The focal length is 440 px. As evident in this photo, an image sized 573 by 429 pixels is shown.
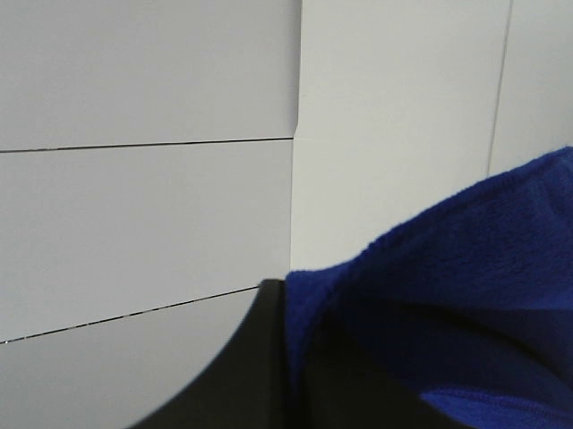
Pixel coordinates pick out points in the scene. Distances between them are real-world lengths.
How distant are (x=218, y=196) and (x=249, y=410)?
1068 mm

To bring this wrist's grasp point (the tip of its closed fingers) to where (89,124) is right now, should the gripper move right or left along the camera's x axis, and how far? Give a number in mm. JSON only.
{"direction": "left", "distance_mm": 415}

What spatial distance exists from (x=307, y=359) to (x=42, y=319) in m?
1.093

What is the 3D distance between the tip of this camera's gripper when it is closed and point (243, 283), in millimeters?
1111

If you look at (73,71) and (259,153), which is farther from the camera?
(259,153)

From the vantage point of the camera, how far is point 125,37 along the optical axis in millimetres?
944

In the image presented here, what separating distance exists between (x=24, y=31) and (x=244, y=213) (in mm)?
617

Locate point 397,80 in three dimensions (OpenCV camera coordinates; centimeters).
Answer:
(20.5, -20.7, 80.4)

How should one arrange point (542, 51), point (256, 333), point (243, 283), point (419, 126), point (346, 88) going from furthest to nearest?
point (243, 283), point (346, 88), point (419, 126), point (542, 51), point (256, 333)

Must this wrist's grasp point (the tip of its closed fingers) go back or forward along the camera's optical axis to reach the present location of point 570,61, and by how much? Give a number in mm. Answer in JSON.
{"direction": "forward", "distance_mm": 413}

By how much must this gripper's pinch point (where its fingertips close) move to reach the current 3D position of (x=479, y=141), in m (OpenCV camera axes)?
(0.289, -0.111, 0.541)

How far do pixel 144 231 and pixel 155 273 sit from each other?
0.373ft

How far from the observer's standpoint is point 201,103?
104.7 cm

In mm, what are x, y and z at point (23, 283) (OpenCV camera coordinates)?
(-562, 191, 961)

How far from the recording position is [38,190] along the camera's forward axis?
0.933 m

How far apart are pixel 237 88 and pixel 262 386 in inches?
41.54

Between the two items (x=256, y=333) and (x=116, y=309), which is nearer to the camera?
(x=256, y=333)

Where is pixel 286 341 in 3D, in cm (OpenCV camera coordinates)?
(0.0, 3.0, 9.0)

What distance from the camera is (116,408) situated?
1124 millimetres

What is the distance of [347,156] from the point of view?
3.162 feet

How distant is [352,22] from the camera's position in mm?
909

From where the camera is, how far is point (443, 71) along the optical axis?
0.708 meters

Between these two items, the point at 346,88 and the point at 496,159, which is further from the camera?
the point at 346,88

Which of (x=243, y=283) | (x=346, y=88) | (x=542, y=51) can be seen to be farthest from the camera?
(x=243, y=283)

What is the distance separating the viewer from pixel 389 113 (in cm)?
83.2

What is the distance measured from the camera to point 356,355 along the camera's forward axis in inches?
3.17

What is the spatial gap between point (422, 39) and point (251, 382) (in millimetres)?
769
